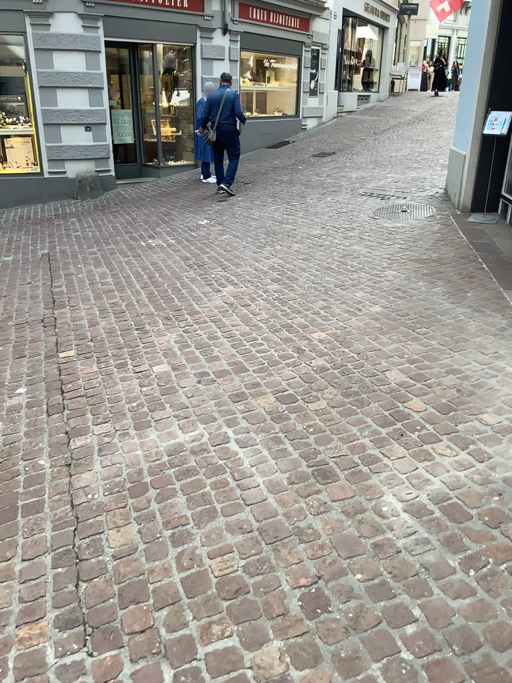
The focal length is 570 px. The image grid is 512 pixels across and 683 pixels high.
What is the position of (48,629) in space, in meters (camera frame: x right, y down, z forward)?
(-0.64, 0.91, 1.75)

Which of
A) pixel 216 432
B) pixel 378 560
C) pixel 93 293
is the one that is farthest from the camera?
pixel 93 293

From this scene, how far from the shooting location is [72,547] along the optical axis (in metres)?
2.06

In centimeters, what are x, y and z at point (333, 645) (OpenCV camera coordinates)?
(22, 88, 160)

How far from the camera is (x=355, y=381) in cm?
306

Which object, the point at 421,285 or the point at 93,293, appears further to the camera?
the point at 93,293

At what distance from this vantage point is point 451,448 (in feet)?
7.98

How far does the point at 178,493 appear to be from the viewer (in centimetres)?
228

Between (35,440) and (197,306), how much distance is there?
73.1 inches

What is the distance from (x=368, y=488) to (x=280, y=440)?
50 cm

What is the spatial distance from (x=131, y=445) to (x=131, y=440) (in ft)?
0.16

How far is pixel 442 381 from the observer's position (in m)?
3.00

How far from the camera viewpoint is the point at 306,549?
1940 millimetres

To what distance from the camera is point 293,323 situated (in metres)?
3.90

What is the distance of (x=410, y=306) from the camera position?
13.2 feet

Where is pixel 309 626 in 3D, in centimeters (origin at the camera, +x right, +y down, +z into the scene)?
(16, 86, 166)

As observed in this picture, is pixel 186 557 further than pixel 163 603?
Yes

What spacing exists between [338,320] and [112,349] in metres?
1.54

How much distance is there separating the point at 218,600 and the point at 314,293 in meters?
2.94

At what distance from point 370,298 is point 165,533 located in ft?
8.71

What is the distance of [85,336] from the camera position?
3998mm

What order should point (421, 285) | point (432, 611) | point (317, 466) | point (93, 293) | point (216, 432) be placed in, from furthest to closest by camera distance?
point (93, 293)
point (421, 285)
point (216, 432)
point (317, 466)
point (432, 611)

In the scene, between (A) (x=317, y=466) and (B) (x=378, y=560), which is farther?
(A) (x=317, y=466)
